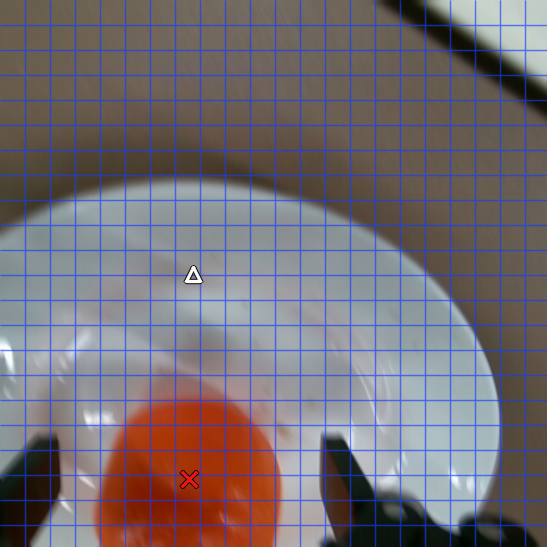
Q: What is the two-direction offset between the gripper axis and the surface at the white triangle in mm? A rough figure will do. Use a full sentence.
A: To point right at the surface at the white triangle, I need to shift 1 millimeter to the right and 63 millimeters up.
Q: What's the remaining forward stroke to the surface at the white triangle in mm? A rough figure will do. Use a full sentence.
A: Measured along the approach axis, the fingertips are short of the surface at the white triangle by 7 millimeters.
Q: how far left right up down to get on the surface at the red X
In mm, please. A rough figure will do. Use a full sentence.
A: To point right at the surface at the red X, I need to shift 0 millimeters to the left and 10 millimeters down.
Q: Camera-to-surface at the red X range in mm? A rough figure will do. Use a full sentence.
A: The surface at the red X is at a depth of 159 millimeters.
